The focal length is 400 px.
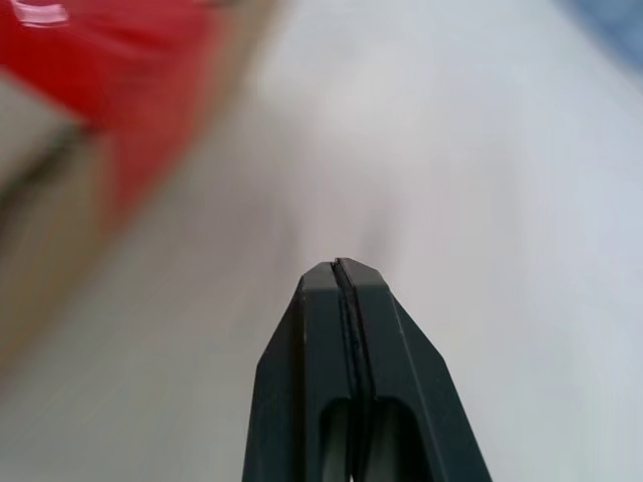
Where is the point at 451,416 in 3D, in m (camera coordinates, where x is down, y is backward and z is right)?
(0.026, -0.057, 0.020)

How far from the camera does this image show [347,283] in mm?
76

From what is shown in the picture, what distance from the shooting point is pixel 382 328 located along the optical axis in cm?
6.5

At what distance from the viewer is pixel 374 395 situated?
57 millimetres

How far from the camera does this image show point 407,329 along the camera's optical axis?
0.068 metres

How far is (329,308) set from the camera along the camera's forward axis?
69mm

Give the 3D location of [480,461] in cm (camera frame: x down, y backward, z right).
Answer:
(3.1, -5.4, 2.3)

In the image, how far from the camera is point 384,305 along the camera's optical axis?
0.070m

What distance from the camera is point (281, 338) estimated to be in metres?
0.070

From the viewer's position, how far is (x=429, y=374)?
6.2 centimetres

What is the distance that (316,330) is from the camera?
0.213ft
